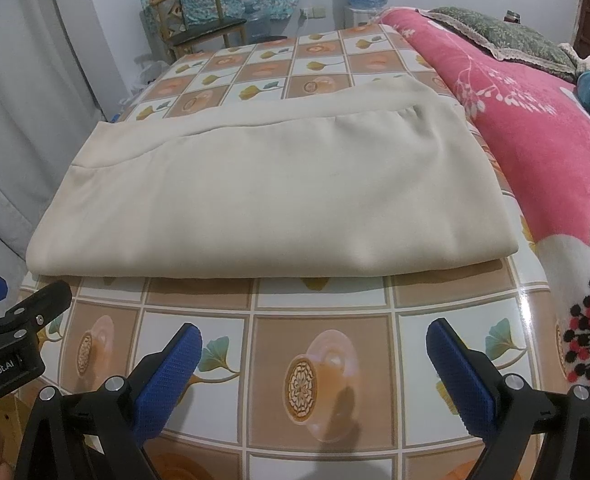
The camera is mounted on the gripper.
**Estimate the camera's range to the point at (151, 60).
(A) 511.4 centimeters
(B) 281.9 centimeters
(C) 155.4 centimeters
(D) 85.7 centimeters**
C

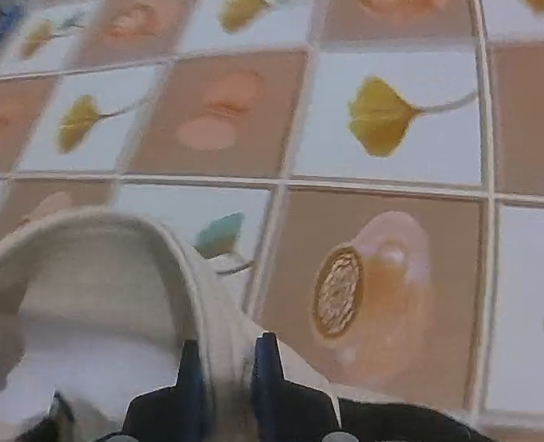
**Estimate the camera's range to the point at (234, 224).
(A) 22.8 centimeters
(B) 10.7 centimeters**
A

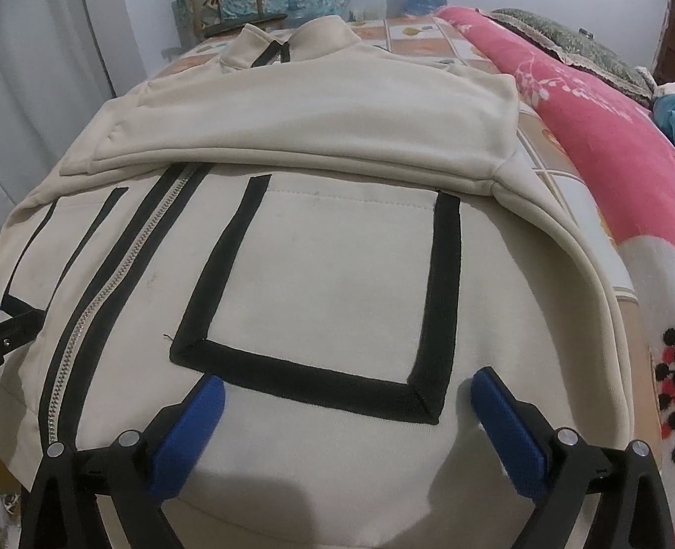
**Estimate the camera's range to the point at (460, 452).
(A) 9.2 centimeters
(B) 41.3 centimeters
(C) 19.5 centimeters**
A

